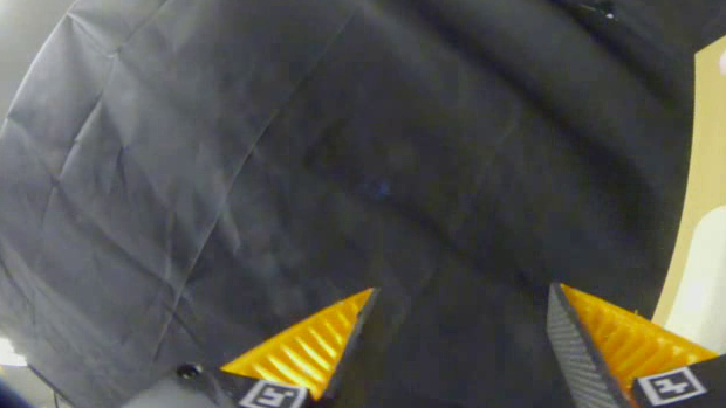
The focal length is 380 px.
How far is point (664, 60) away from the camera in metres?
0.557

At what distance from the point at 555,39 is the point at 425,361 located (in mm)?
715

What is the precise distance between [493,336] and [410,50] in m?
0.591

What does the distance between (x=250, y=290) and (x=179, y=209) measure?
188 millimetres

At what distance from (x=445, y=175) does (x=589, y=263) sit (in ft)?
1.158

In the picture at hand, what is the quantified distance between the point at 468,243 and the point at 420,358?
248 mm

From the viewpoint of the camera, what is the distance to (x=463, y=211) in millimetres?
628

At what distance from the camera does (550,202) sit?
0.635m

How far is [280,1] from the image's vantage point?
1.981 ft

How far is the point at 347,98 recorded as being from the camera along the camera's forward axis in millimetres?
611

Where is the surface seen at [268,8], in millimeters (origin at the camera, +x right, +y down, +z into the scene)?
(-196, -389, 605)

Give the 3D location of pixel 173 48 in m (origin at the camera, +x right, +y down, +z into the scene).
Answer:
(-0.384, -0.306, 0.616)

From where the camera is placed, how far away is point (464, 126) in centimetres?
61.6

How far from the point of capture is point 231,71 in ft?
2.010

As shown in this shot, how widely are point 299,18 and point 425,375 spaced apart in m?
0.748

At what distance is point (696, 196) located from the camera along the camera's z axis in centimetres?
38.1

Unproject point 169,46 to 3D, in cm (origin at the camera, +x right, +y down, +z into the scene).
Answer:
(-39.8, -31.2, 61.7)

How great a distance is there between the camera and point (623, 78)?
589mm
